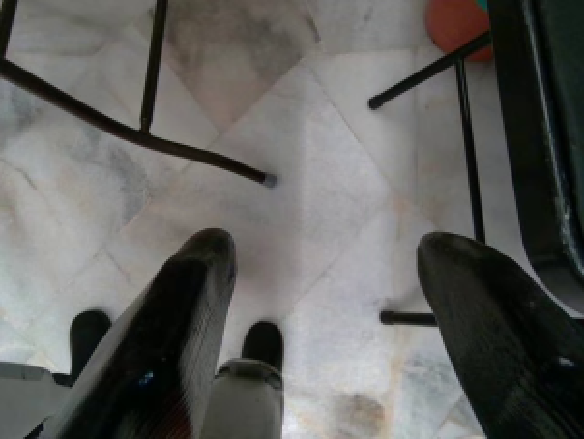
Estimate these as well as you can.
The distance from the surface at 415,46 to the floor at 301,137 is 13 inches.
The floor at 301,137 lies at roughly 28 inches from the camera.
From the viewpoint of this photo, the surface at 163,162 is 27 inches away.
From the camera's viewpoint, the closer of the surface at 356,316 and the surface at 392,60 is the surface at 356,316.
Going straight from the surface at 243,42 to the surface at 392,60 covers 12 inches.
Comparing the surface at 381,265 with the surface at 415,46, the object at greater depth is the surface at 415,46.
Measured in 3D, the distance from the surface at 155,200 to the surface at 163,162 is 3 inches.
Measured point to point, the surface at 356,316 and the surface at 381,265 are 4 inches apart.
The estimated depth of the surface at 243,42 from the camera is 30 inches.
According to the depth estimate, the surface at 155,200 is 27 inches from the camera.
